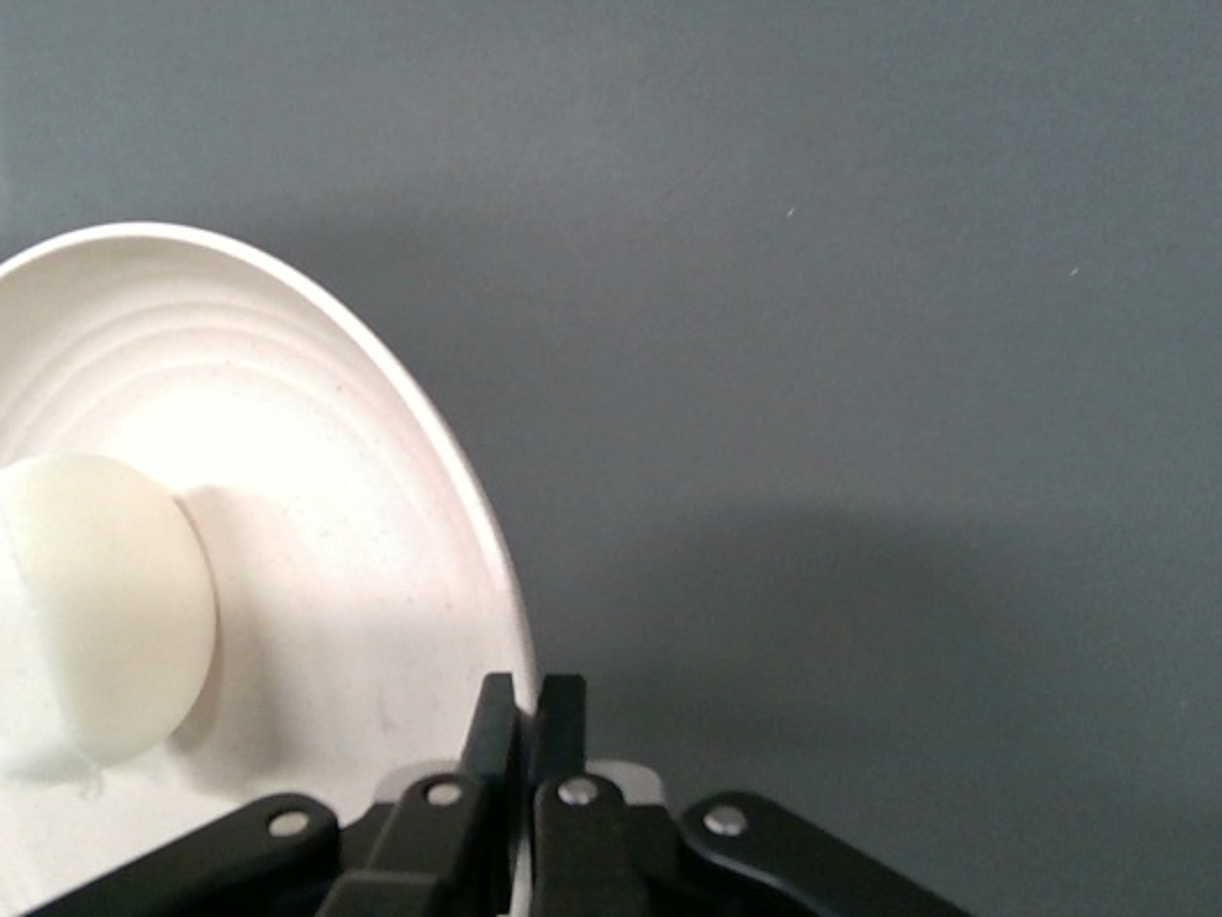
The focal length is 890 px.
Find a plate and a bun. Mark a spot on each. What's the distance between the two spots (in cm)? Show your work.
Plate: at (361, 492), depth ≈ 18.8 cm
Bun: at (65, 607), depth ≈ 17.1 cm
Difference across the image ≈ 5.8 cm
Depth difference = 18.8 − 17.1 = 1.7 cm
Total distance = √(difference across the image² + depth difference²) = √(5.8² + 1.7²) = 6.0 cm
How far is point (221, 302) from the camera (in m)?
0.190
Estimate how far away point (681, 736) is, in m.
0.385
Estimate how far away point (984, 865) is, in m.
0.344
